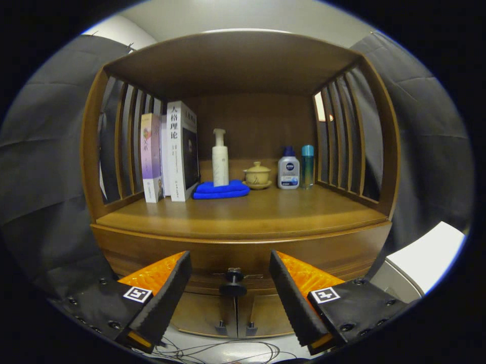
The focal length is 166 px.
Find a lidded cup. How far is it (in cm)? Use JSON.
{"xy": [257, 175], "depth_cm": 43.8}
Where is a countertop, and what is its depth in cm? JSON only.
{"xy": [255, 211], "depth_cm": 28.3}
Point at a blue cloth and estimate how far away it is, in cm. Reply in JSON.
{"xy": [220, 190], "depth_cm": 38.4}
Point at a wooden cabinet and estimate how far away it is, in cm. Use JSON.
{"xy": [241, 237], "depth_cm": 20.4}
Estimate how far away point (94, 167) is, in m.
0.222
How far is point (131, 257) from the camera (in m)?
0.214
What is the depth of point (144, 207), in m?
0.313
